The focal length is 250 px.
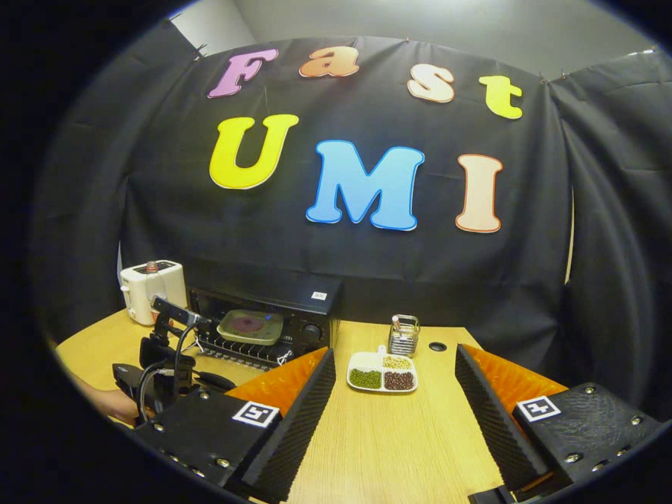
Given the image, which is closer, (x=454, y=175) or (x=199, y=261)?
(x=454, y=175)

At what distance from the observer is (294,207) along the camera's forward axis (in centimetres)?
74.9

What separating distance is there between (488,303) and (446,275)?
20.6 centimetres

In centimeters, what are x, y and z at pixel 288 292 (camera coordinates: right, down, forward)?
(-11.0, 10.2, 54.2)

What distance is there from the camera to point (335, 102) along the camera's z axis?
679 mm

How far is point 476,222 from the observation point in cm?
66.9

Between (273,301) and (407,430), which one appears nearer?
(407,430)

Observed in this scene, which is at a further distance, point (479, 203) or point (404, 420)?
point (479, 203)

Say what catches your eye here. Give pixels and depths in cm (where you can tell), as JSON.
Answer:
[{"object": "oven", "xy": [264, 322]}, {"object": "dish", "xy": [382, 372], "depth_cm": 48.6}]

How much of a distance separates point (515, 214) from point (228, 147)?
104.5 cm

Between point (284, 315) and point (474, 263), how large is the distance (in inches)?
23.45

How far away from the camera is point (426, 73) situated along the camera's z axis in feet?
2.035

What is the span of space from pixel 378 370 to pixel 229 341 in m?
0.342

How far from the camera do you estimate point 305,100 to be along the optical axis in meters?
0.692

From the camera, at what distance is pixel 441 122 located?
2.100ft

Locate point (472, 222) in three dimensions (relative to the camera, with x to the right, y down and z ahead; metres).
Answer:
(0.422, -0.104, 0.672)

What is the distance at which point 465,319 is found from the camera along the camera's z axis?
0.724 m

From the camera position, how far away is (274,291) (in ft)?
1.760
